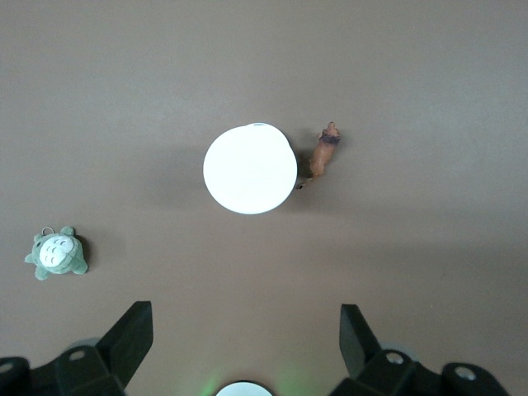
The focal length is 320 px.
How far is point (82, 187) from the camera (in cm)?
63.7
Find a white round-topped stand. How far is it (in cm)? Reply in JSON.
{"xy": [250, 167], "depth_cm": 39.4}
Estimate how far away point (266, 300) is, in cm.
65.4
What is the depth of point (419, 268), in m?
0.631
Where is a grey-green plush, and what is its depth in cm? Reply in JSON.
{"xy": [56, 253], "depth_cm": 59.6}
